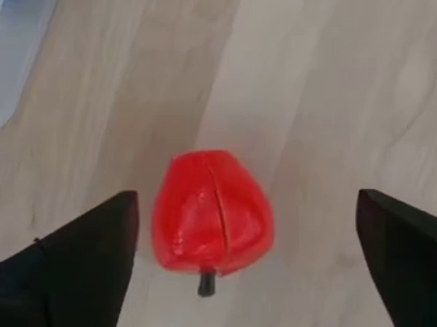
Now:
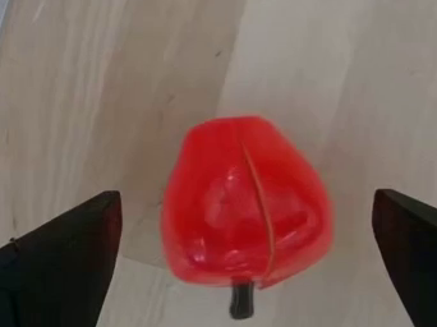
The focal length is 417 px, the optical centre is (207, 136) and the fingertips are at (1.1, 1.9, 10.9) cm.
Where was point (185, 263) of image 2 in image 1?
[168, 256]
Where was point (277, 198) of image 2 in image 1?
[233, 211]
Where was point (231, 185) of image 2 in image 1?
[202, 201]
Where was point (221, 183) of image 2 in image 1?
[195, 199]
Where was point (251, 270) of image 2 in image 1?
[213, 262]
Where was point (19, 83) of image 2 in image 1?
[44, 111]
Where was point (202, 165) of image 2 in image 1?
[181, 185]
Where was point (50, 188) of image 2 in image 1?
[64, 193]
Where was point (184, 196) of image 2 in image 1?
[168, 207]
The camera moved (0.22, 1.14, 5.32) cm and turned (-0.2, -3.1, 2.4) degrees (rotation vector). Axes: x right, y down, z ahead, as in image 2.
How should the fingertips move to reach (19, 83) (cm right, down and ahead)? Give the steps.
In image 1: (44, 111)
Lens distortion: small
Corrected for the turn = (44, 111) rotated by (0.2, 3.1, -2.4) degrees = (69, 116)
Disparity in x = 69 - 19 = 50 px
Pixels from centre = 69 - 207 = -138 px
Depth = (focal length · move right - pixels from centre · move ahead) / disparity = (417 · 0.22 - (-138) · 5.32) / 50 = (91.74 - (-734.16)) / 50 = 825.9 / 50 = 16.5 cm
Right of the camera = (x - centre x) · depth / focal length = (19 - 207) · 16.5 / 417 = -7.4 cm
Down from the camera = (y - centre y) · depth / focal length = (83 - 136) · 16.5 / 417 = -2.1 cm
Offset = (right, down, depth) - fingertips = (-7.4, -2.1, 16.5) - (1.1, 1.9, 10.9) = (-8.5, -4.0, 5.6) cm
Between the fingers? no
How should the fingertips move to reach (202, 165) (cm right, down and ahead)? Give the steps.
In image 1: (181, 185)
Lens distortion: small
Corrected for the turn = (181, 185) rotated by (0.2, 3.1, -2.4) degrees = (206, 184)
Disparity in y = 184 - 165 = 19 px
Pixels from centre = 184 - 136 = 48 px
Depth = (focal length · move down - pixels from centre · move ahead) / disparity = (417 · 1.14 - 48 · 5.32) / 19 = (475.38 - 255.36) / 19 = 220.02 / 19 = 11.6 cm
Right of the camera = (x - centre x) · depth / focal length = (202 - 207) · 11.6 / 417 = -0.1 cm
Down from the camera = (y - centre y) · depth / focal length = (165 - 136) · 11.6 / 417 = 0.8 cm
Offset = (right, down, depth) - fingertips = (-0.1, 0.8, 11.6) - (1.1, 1.9, 10.9) = (-1.2, -1.1, 0.7) cm
Between the fingers? maybe
